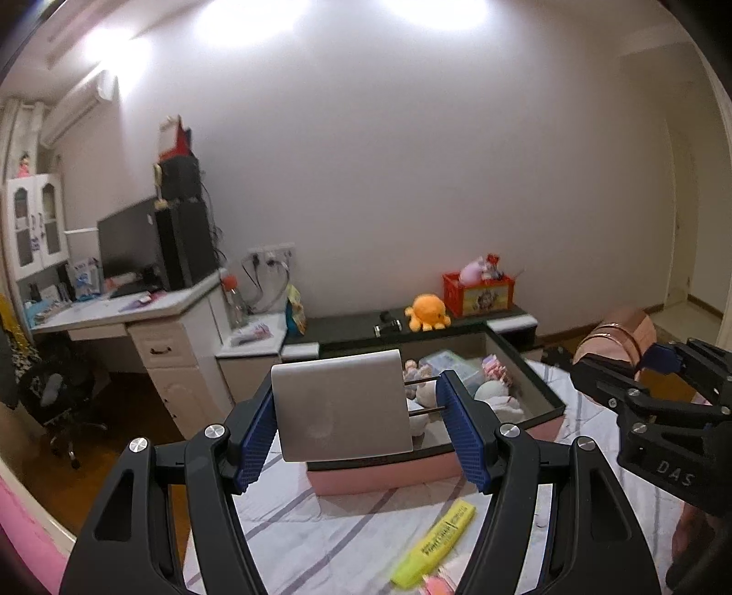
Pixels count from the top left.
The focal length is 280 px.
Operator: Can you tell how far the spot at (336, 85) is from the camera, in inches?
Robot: The camera is 42 in from the spot at (336, 85).
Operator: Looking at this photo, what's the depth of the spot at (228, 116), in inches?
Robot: 43 in, roughly.
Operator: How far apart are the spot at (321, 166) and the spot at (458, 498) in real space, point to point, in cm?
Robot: That's roughly 133 cm.
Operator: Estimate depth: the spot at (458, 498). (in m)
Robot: 0.21 m, roughly.
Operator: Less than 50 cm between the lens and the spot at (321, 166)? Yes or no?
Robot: No.
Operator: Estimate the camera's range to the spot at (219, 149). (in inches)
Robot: That's 45 in.
